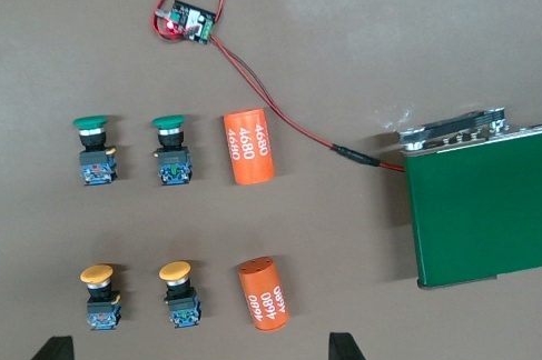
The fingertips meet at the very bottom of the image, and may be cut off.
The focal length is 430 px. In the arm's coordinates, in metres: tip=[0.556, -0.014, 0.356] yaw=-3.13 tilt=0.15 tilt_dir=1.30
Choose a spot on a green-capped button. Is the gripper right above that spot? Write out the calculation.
Green-capped button: at (167, 121)
Spot straight below the gripper: (234, 169)
Gap right in the picture ≈ -0.074 m
Gap up in the picture ≈ 0.054 m
Picture right, in the arm's axes = (cos(yaw), sin(yaw)) = (cos(-3.13), sin(-3.13)) = (-1.000, -0.012)
Picture up, in the arm's axes = (-sin(yaw), cos(yaw)) = (0.012, -1.000)
Move = gap right × picture right + gap up × picture up = -0.074 × (-1.000, -0.012) + 0.054 × (0.012, -1.000) = (0.075, -0.053) m
Goal = tip + move = (0.556, -0.014) + (0.075, -0.053) = (0.631, -0.067) m
Distance to move = √(0.075² + (-0.053)²) = 0.092 m
Lined up (within 0.02 m)? 0.092 ≥ 0.02, so no
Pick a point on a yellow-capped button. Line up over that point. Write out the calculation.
Yellow-capped button: at (173, 271)
Spot straight below the gripper: (234, 169)
Gap right in the picture ≈ -0.079 m
Gap up in the picture ≈ -0.130 m
Picture right, in the arm's axes = (cos(yaw), sin(yaw)) = (cos(-3.13), sin(-3.13)) = (-1.000, -0.012)
Picture up, in the arm's axes = (-sin(yaw), cos(yaw)) = (0.012, -1.000)
Move = gap right × picture right + gap up × picture up = -0.079 × (-1.000, -0.012) + (-0.130) × (0.012, -1.000) = (0.077, 0.131) m
Goal = tip + move = (0.556, -0.014) + (0.077, 0.131) = (0.633, 0.117) m
Distance to move = √(0.077² + 0.131²) = 0.152 m
Already lined up (within 0.02 m)? 0.152 ≥ 0.02, so no
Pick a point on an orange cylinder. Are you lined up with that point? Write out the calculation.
Orange cylinder: at (262, 287)
Spot straight below the gripper: (234, 169)
Gap right in the picture ≈ 0.030 m
Gap up in the picture ≈ -0.142 m
Picture right, in the arm's axes = (cos(yaw), sin(yaw)) = (cos(-3.13), sin(-3.13)) = (-1.000, -0.012)
Picture up, in the arm's axes = (-sin(yaw), cos(yaw)) = (0.012, -1.000)
Move = gap right × picture right + gap up × picture up = 0.030 × (-1.000, -0.012) + (-0.142) × (0.012, -1.000) = (-0.032, 0.142) m
Goal = tip + move = (0.556, -0.014) + (-0.032, 0.142) = (0.524, 0.128) m
Distance to move = √((-0.032)² + 0.142²) = 0.146 m
Lined up (within 0.02 m)? 0.146 ≥ 0.02, so no
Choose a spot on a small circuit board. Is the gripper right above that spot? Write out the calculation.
Small circuit board: at (191, 21)
Spot straight below the gripper: (234, 169)
Gap right in the picture ≈ -0.046 m
Gap up in the picture ≈ 0.162 m
Picture right, in the arm's axes = (cos(yaw), sin(yaw)) = (cos(-3.13), sin(-3.13)) = (-1.000, -0.012)
Picture up, in the arm's axes = (-sin(yaw), cos(yaw)) = (0.012, -1.000)
Move = gap right × picture right + gap up × picture up = -0.046 × (-1.000, -0.012) + 0.162 × (0.012, -1.000) = (0.048, -0.161) m
Goal = tip + move = (0.556, -0.014) + (0.048, -0.161) = (0.604, -0.175) m
Distance to move = √(0.048² + (-0.161)²) = 0.168 m
Lined up (within 0.02 m)? 0.168 ≥ 0.02, so no
